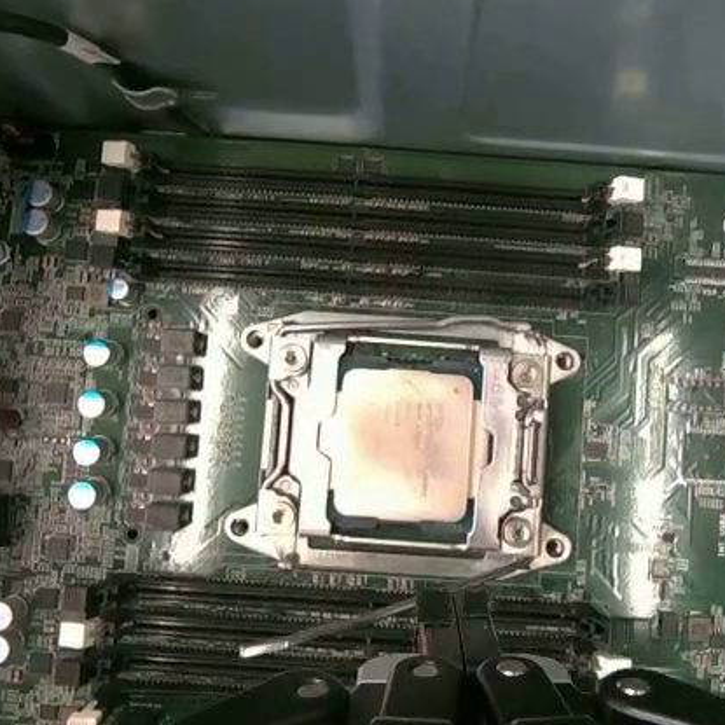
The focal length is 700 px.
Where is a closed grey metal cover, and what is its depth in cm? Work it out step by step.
Position in the image: (528, 430)
Opposite edges: (394, 574), (407, 316)
Size in pixels = √((407 − 394)² + (574 − 316)²) = 258 px
Physical size ≈ 7.6 cm
Distance = focal length × physical size / size in pixels = 700 × 7.6 / 258 = 20.6 cm
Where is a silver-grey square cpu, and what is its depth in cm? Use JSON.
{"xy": [404, 437], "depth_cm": 20.0}
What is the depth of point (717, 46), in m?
0.150
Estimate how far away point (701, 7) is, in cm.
13.7
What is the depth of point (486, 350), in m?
0.205
